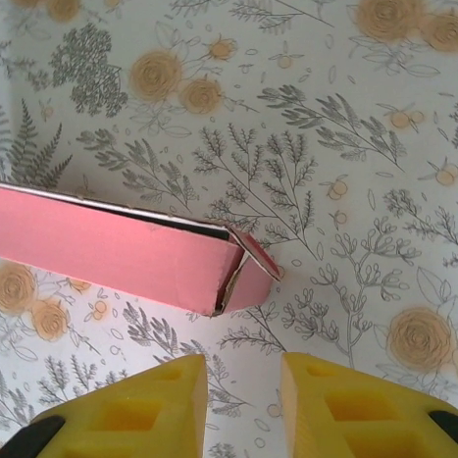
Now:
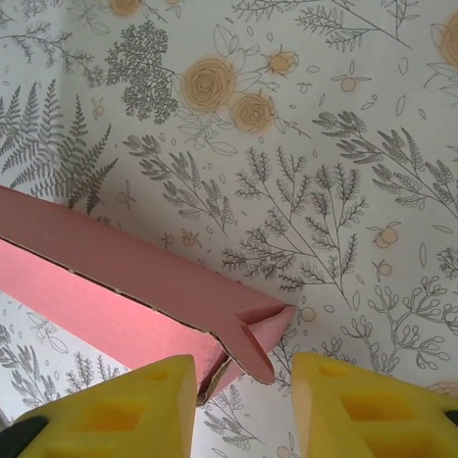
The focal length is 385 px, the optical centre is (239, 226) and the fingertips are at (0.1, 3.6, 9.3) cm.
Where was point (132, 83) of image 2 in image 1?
[80, 82]
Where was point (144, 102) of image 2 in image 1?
[94, 98]
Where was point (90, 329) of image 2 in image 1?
[96, 267]
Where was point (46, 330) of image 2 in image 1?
[10, 340]
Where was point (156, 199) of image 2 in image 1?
[116, 188]
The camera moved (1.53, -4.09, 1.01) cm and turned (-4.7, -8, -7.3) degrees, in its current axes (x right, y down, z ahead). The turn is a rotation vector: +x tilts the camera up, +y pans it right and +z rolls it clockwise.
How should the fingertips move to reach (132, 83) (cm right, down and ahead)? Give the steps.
Match in image 1: (80, 82)
Lens distortion: small
Without the rotation = (80, 82) rotated by (4.7, 8, 7.3) degrees = (156, 36)
Disparity in y = 36 - 83 = -47 px
Pixels from centre = 36 - 226 = -190 px
Depth = (focal length × move down - pixels from centre × move ahead) / disparity = (385 × (-4.09) - (-190) × 1.01) / (-47) = (-1574.65 - (-191.9)) / (-47) = -1382.75 / (-47) = 29.4 cm
Right of the camera = (x - centre x) × depth / focal length = (132 - 239) × 29.4 / 385 = -8.2 cm
Down from the camera = (y - centre y) × depth / focal length = (83 - 226) × 29.4 / 385 = -10.9 cm
From the fingertips = (right, down, depth) - fingertips = (-8.2, -10.9, 29.4) - (0.1, 3.6, 9.3) = (-8.3, -14.5, 20.1) cm
If I closed now, would that point be between the fingertips? no
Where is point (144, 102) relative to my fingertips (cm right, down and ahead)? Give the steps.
Match in image 1: (94, 98)
Lens distortion: small
Without the rotation = (94, 98) rotated by (4.7, 8, 7.3) degrees = (168, 54)
Disparity in y = 54 - 102 = -48 px
Pixels from centre = 54 - 226 = -172 px
Depth = (focal length × move down - pixels from centre × move ahead) / disparity = (385 × (-4.09) - (-172) × 1.01) / (-48) = (-1574.65 - (-173.72)) / (-48) = -1400.93 / (-48) = 29.2 cm
Right of the camera = (x - centre x) × depth / focal length = (144 - 239) × 29.2 / 385 = -7.2 cm
Down from the camera = (y - centre y) × depth / focal length = (102 - 226) × 29.2 / 385 = -9.4 cm
From the fingertips = (right, down, depth) - fingertips = (-7.2, -9.4, 29.2) - (0.1, 3.6, 9.3) = (-7.3, -13.0, 19.9) cm
If I closed now, would that point be between the fingertips? no
